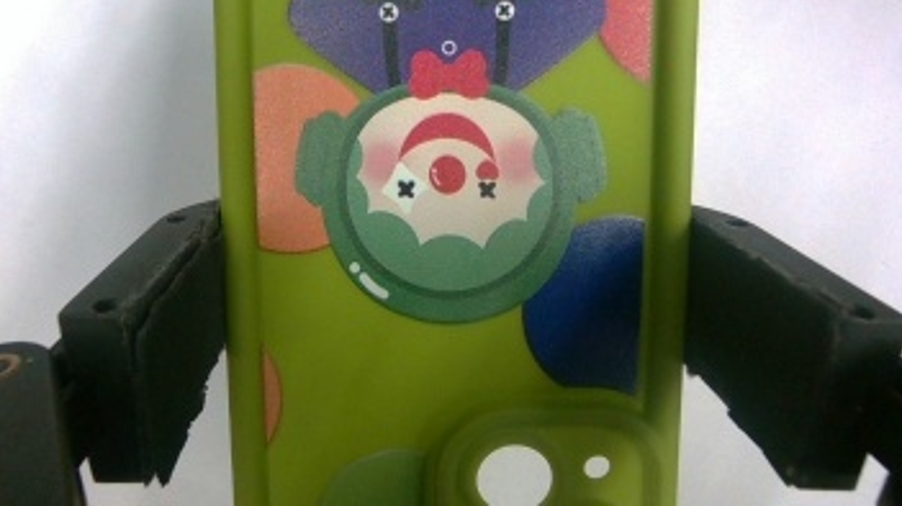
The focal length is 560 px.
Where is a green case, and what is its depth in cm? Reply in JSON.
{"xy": [456, 24], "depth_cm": 8.1}
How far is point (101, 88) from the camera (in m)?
0.157
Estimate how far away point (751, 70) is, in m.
0.163
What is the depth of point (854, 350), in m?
0.060
